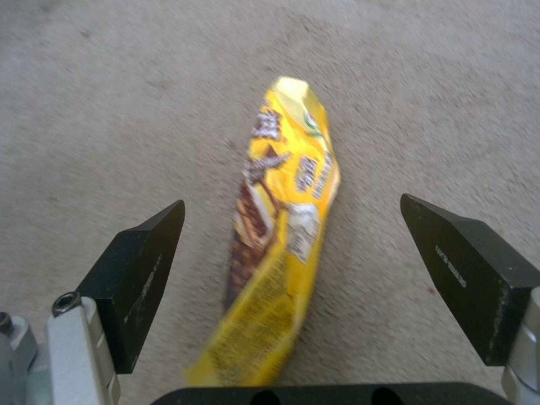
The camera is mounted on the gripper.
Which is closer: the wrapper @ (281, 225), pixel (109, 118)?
the wrapper @ (281, 225)
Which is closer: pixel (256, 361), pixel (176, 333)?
pixel (256, 361)
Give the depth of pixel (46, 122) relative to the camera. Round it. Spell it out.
twenty-seven centimetres
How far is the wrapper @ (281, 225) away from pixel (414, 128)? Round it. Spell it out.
fourteen centimetres
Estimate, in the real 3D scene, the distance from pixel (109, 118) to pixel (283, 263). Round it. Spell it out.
twenty-one centimetres
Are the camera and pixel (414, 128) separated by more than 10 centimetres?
yes
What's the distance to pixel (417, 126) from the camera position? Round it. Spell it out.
twenty-three centimetres
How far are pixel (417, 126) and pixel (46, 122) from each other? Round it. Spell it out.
thirty-five centimetres
